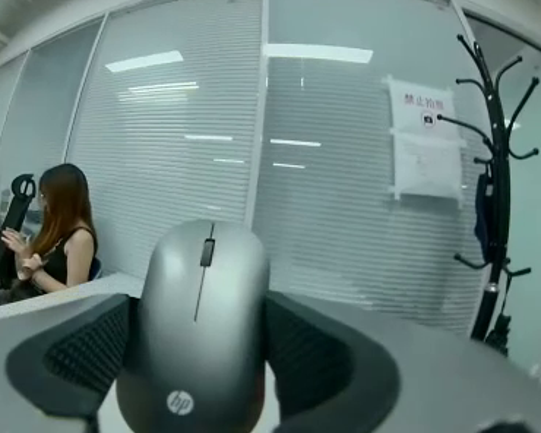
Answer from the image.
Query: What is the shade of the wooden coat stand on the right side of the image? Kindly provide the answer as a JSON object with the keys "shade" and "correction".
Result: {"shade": "black", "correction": "The coat stand does not appear to be wooden; it is black and has a smooth, slightly glossy finish."}
Query: Determine whether the mouse seen at <199, 335> is positioned at a distance of less than 7 inches from the camera.
Result: yes
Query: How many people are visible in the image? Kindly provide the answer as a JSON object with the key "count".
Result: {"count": 1}
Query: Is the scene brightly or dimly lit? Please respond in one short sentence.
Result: The scene is brightly lit.
